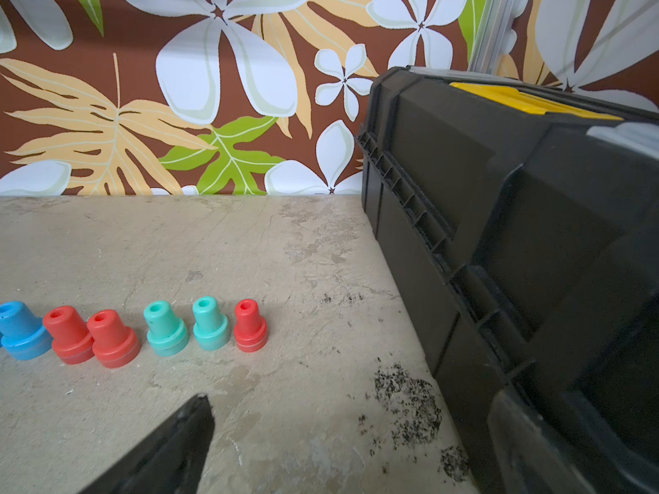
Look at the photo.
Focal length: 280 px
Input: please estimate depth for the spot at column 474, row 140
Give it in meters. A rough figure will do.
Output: 0.16
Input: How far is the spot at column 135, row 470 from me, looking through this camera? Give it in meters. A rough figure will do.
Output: 0.07
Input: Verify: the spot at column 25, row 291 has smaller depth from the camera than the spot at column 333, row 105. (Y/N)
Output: Y
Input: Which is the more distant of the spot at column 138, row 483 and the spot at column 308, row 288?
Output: spot at column 308, row 288
